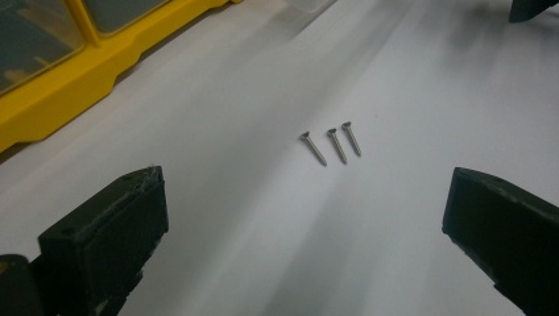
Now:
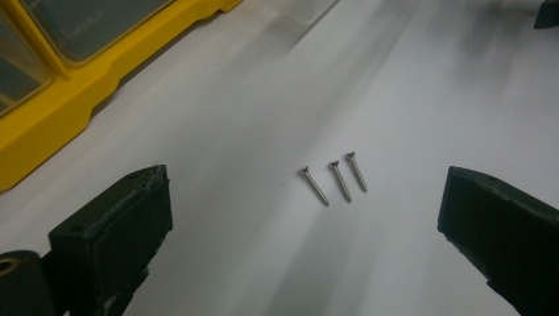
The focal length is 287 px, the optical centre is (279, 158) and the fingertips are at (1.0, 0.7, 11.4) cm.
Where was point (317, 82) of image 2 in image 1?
[317, 65]
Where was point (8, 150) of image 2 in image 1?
[44, 103]
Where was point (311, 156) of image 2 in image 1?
[311, 124]
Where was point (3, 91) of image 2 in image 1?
[39, 54]
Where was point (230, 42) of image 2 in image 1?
[239, 29]
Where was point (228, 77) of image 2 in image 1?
[237, 57]
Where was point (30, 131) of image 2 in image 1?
[63, 88]
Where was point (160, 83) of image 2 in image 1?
[177, 59]
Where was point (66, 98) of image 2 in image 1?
[96, 62]
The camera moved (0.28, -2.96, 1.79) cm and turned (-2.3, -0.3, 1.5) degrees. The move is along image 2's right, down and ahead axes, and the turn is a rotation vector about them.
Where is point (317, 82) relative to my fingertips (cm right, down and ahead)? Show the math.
Match in image 1: (317, 65)
Lens distortion: small
Without the rotation = (317, 65) rotated by (2.3, 0.3, -1.5) degrees = (316, 51)
Shift in y = 51 - 82 = -31 px
Pixels from centre = 51 - 158 = -107 px
Depth = (focal length * move down - pixels from centre * move ahead) / shift = (287 * (-2.96) - (-107) * 1.79) / (-31) = (-849.52 - (-191.53)) / (-31) = -657.99 / (-31) = 21.2 cm
Right of the camera = (x - centre x) * depth / focal length = (317 - 279) * 21.2 / 287 = 2.8 cm
Down from the camera = (y - centre y) * depth / focal length = (82 - 158) * 21.2 / 287 = -5.6 cm
Offset = (right, down, depth) - fingertips = (2.8, -5.6, 21.2) - (1.0, 0.7, 11.4) = (1.8, -6.3, 9.8) cm
Would the fingertips close on that exact spot? no
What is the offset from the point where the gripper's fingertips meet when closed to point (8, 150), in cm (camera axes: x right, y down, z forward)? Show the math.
Match in image 1: (44, 103)
Lens distortion: small
Without the rotation = (44, 103) rotated by (2.3, 0.3, -1.5) degrees = (43, 97)
Shift in y = 97 - 150 = -53 px
Pixels from centre = 97 - 158 = -61 px
Depth = (focal length * move down - pixels from centre * move ahead) / shift = (287 * (-2.96) - (-61) * 1.79) / (-53) = (-849.52 - (-109.19)) / (-53) = -740.33 / (-53) = 14.0 cm
Right of the camera ~ -13.4 cm
Down from the camera ~ -0.4 cm
Offset = (right, down, depth) - fingertips = (-13.4, -0.4, 14.0) - (1.0, 0.7, 11.4) = (-14.4, -1.1, 2.6) cm
Would the fingertips close on that exact spot? no
